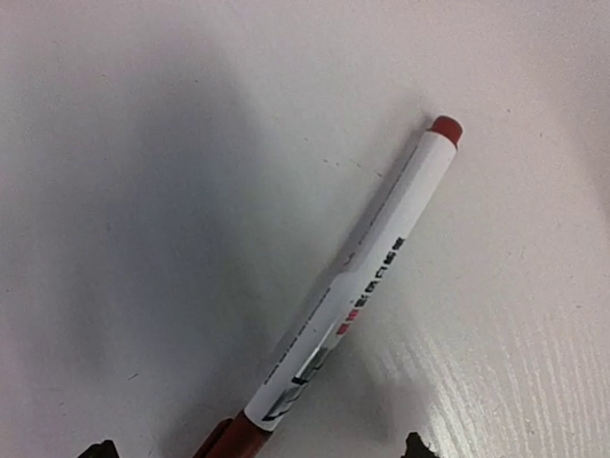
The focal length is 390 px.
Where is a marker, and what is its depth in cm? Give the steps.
Position in the image: (229, 449)
Edges: (304, 312), (341, 338)
Span in the image = sqrt((341 - 304)^2 + (338 - 312)^2) = 45 px
Real span: about 1.2 cm
Distance from the camera = focal length * real span / span in the image = 390 * 1.2 / 45 = 10.4 cm
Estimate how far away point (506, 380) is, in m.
0.097
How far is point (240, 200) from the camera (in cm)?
11.2
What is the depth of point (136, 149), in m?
0.119
